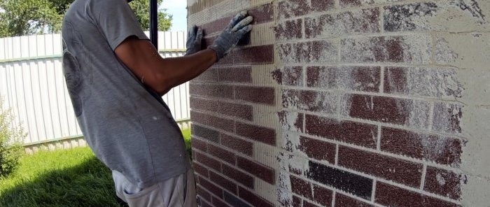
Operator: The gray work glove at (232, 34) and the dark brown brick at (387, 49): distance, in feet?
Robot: 2.1 feet
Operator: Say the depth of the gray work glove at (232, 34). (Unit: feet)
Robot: 6.0 feet
